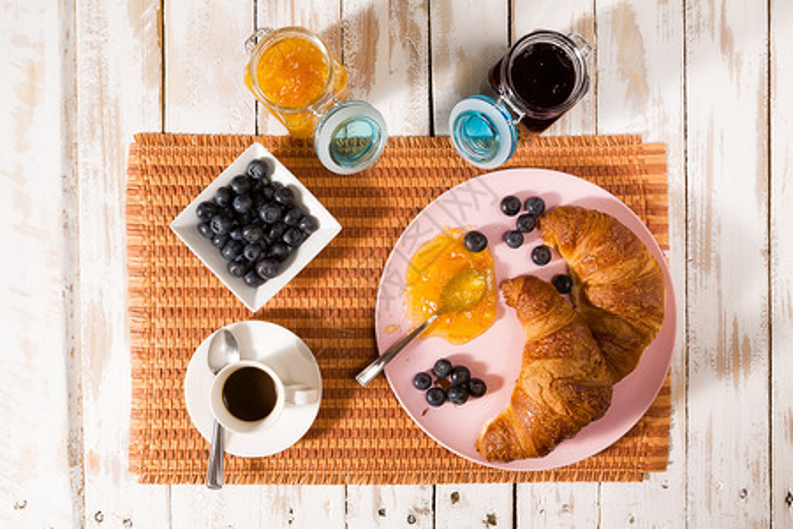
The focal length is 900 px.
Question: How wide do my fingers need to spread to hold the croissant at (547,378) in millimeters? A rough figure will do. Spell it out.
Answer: Seventy-two millimetres

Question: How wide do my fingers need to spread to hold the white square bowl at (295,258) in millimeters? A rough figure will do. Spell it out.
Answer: One hundred fourteen millimetres

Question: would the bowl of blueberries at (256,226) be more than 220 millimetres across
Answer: No

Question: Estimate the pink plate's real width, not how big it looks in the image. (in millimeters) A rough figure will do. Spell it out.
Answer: Two hundred fifty-one millimetres

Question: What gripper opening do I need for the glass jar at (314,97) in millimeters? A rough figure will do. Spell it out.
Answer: Sixty-seven millimetres

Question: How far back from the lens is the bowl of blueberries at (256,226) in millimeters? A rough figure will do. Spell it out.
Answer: Seven hundred eight millimetres

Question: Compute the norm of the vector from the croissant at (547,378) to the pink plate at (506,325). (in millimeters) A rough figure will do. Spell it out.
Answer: Sixty-seven millimetres

